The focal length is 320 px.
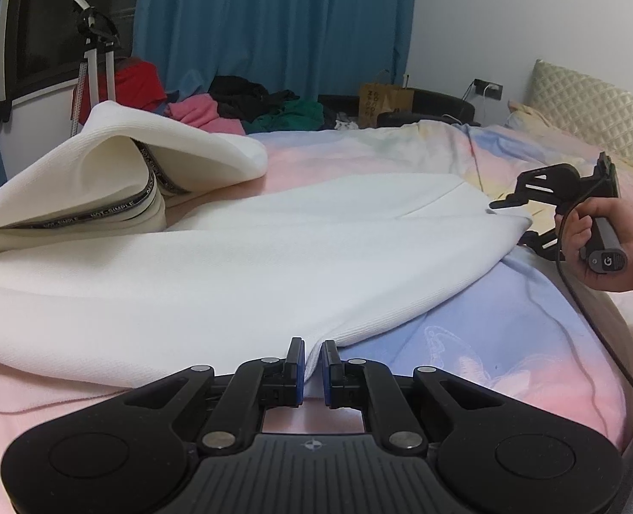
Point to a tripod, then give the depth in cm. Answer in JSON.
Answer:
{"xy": [92, 69], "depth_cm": 72.3}

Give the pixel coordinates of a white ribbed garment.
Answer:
[234, 254]

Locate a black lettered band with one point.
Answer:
(152, 186)

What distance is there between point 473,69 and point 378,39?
0.618m

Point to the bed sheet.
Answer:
(459, 340)

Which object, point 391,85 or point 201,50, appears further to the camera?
point 391,85

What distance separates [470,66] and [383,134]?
1.295m

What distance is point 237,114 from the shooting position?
4.134 ft

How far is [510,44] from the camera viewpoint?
1168 mm

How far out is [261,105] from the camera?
49.96 inches

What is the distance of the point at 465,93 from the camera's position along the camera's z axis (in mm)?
1510

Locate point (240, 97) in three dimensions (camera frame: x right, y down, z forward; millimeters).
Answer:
(-333, -710, 1261)

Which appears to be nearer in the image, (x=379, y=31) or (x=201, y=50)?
(x=201, y=50)

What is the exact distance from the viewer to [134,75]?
0.949 m

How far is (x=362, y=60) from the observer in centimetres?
169.4

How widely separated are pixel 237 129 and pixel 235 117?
123 millimetres

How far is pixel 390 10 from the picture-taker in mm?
1530

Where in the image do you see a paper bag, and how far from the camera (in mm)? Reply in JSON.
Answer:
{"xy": [385, 100], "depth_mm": 1573}

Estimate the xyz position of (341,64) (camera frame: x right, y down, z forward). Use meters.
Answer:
(0.155, -1.164, 1.671)

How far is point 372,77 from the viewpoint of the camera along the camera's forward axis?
178.2cm

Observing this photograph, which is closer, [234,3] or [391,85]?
[234,3]

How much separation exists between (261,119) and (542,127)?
1.211m
